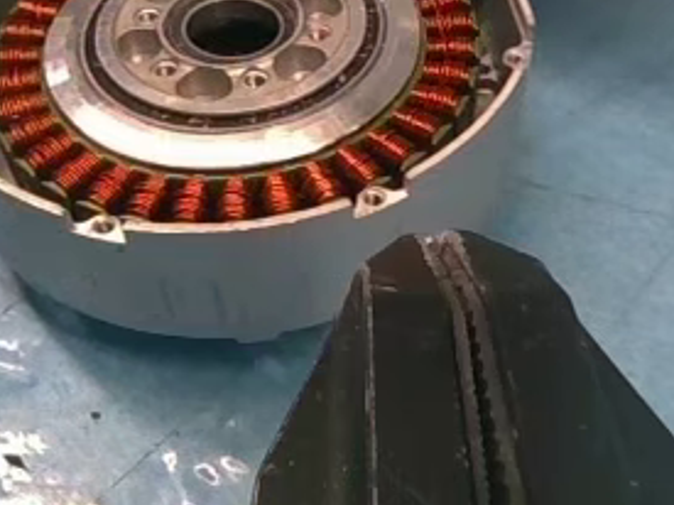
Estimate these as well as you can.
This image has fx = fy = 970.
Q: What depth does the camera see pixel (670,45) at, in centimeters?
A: approx. 19.2 centimeters
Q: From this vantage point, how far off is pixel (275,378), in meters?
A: approx. 0.151 meters
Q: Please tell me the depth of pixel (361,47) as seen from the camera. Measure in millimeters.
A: approx. 153 millimeters
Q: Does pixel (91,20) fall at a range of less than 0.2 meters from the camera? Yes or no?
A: yes
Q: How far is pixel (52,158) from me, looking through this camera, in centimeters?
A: approx. 14.4 centimeters
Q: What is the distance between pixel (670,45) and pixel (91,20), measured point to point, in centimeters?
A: approx. 11.2 centimeters
